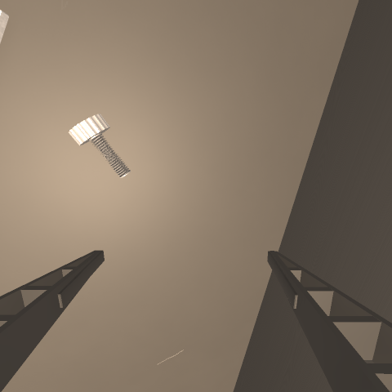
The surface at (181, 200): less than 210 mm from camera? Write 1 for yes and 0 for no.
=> 1
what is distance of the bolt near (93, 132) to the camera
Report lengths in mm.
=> It's 106 mm away.
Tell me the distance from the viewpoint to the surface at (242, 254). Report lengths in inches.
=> I'd estimate 7.0 in.
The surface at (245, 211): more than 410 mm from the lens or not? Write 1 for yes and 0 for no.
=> 0
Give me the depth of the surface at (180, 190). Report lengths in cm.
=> It's about 14.6 cm away.
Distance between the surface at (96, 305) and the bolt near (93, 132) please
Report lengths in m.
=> Close to 0.129 m.
